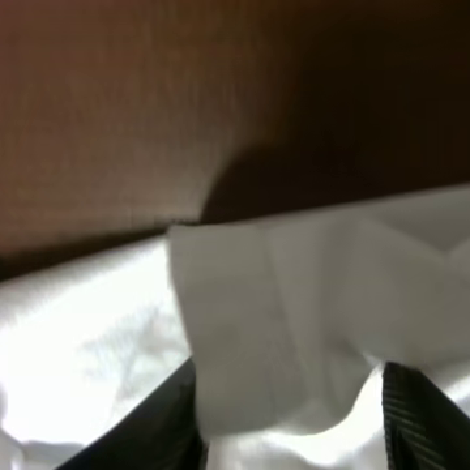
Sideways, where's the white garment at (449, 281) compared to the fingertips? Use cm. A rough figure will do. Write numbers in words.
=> four centimetres right
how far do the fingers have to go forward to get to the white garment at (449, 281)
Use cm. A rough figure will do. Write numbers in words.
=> three centimetres
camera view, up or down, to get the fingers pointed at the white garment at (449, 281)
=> up
